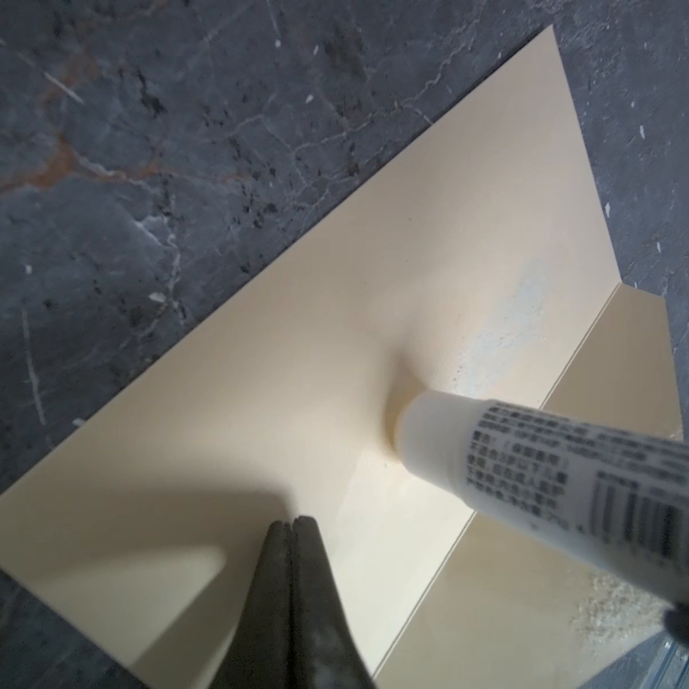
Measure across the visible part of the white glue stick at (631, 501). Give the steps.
Physical size: about 2.3 cm
Edges: (610, 570), (652, 437)
Apparent size = sqrt((652 - 610)^2 + (570 - 437)^2) = 139 px
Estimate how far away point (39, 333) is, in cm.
7.1
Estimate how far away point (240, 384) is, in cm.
9.0
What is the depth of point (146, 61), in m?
0.078
